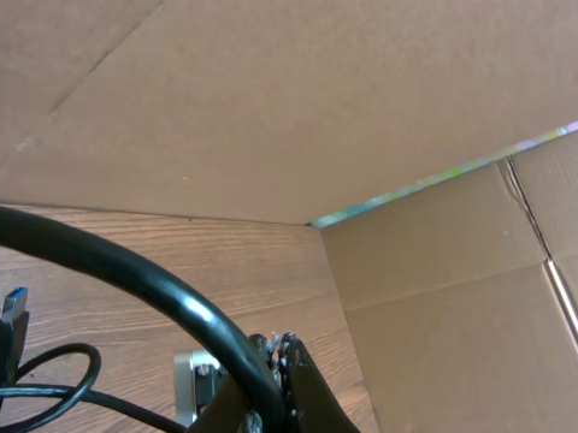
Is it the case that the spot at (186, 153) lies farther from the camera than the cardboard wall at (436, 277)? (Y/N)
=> N
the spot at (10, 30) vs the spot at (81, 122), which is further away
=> the spot at (81, 122)
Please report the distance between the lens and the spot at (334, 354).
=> approximately 846 mm
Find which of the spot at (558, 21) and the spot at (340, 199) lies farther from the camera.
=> the spot at (340, 199)
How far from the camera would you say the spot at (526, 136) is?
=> approximately 684 mm
